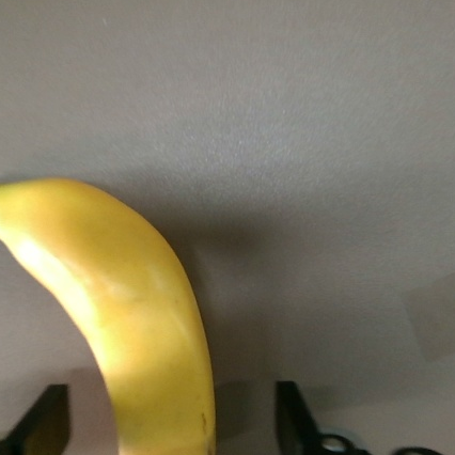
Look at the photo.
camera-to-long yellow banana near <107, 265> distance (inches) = 4.8
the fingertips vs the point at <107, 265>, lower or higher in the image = lower
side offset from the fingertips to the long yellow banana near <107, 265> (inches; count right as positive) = -0.7
